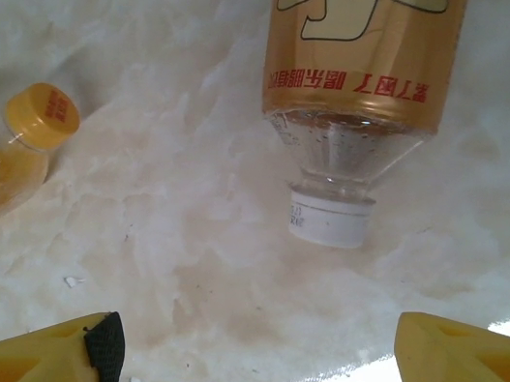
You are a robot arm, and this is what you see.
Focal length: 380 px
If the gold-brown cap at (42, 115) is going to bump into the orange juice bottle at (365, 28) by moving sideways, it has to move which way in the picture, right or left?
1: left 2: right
2
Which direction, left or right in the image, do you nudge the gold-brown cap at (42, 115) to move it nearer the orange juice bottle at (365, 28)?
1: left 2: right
2
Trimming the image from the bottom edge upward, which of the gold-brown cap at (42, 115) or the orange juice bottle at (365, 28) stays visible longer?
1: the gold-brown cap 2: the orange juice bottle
2
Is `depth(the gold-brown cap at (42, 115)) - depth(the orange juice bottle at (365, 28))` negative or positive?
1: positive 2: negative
1
